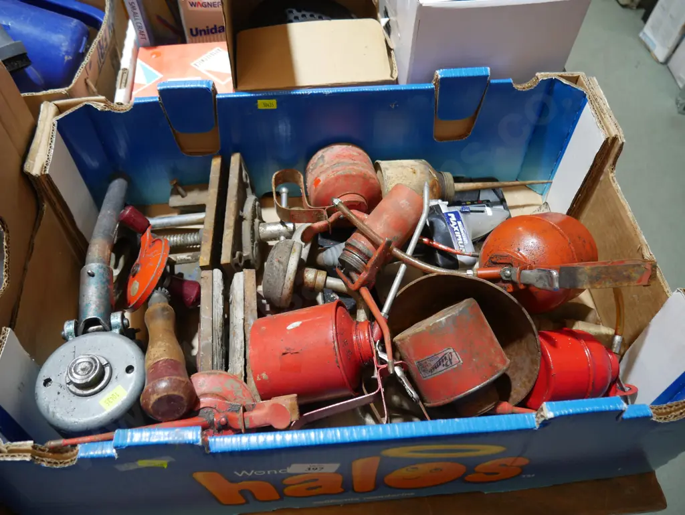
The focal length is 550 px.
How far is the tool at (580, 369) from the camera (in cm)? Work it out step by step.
Opposite edges: (530, 391), (636, 391)
Actual span across the line of sight ≈ 10.7 cm
Apparent span = 636 - 530 = 106 px
Depth = focal length · actual span / apparent span = 550 · 10.7 / 106 = 55.5 cm
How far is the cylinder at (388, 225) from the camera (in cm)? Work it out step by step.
Opposite edges: (415, 191), (346, 273)
Actual span across the line of sight ≈ 11.7 cm
Apparent span = √((415 - 346)² + (273 - 191)²) = 107 px
Depth = focal length · actual span / apparent span = 550 · 11.7 / 107 = 60.1 cm
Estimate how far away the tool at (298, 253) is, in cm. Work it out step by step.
Opposite edges: (335, 213), (280, 309)
Actual span across the line of sight ≈ 12.3 cm
Apparent span = √((335 - 280)² + (309 - 213)²) = 111 px
Depth = focal length · actual span / apparent span = 550 · 12.3 / 111 = 60.9 cm
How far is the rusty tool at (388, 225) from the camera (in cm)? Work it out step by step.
Opposite edges: (420, 193), (350, 276)
Actual span across the line of sight ≈ 11.9 cm
Apparent span = √((420 - 350)² + (276 - 193)²) = 109 px
Depth = focal length · actual span / apparent span = 550 · 11.9 / 109 = 60.0 cm
